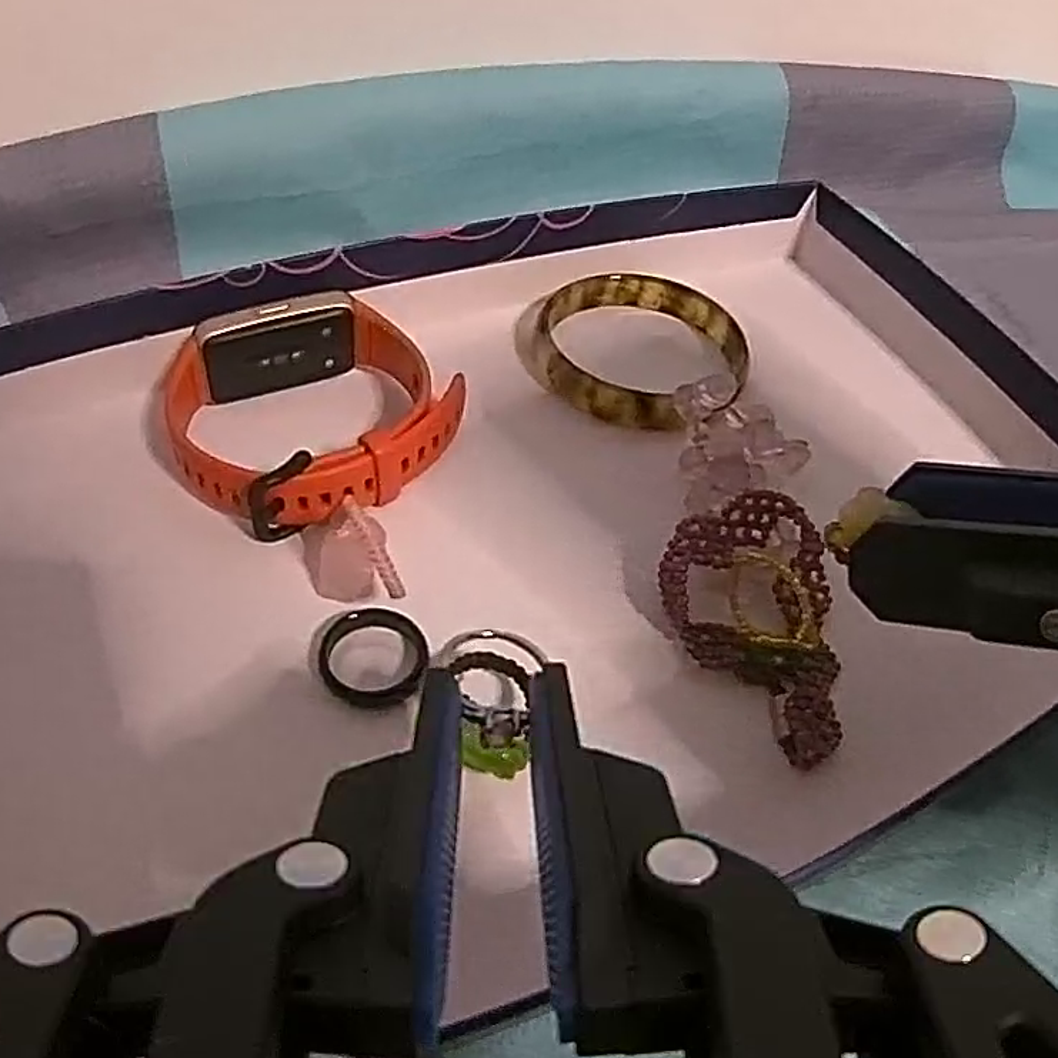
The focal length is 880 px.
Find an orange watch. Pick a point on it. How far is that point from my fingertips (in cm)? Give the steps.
Where the fingertips would meet: pixel (486, 699), depth ≈ 13.1 cm
Orange watch: pixel (310, 337), depth ≈ 22.4 cm
Ahead = object depth − fingertip depth = 22.4 − 13.1 = 9.3 cm
Right of the fingertips ≈ -4.6 cm
Down from the fingertips ≈ -6.9 cm
Distance = √(ahead² + right² + down²) = √(9.3² + (-4.6)² + (-6.9)²) = 12.5 cm
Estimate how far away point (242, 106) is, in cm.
27.5
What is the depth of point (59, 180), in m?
0.256
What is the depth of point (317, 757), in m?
0.159
